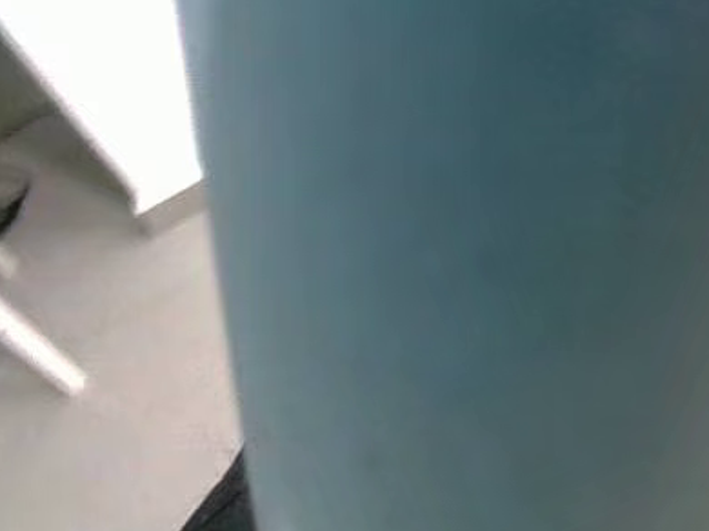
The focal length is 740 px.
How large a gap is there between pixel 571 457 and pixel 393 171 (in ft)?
0.080

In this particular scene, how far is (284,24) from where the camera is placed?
54mm

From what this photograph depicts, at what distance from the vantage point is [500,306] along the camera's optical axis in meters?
0.050

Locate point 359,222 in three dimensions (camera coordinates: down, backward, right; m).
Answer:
(-0.003, -0.053, 0.000)

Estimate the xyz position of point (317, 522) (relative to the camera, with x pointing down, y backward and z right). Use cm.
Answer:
(2.2, -6.3, -0.3)

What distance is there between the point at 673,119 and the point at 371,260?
23 mm

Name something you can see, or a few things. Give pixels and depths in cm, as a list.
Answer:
- leg (564, 324): 5.0 cm

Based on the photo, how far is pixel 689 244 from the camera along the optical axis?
0.047m

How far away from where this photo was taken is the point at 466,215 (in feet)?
0.164

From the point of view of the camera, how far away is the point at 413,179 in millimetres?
51

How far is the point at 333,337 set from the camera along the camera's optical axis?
5.6 cm

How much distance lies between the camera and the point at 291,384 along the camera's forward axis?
0.198 feet

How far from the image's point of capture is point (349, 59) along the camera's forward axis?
0.169 feet

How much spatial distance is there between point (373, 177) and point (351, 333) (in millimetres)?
12
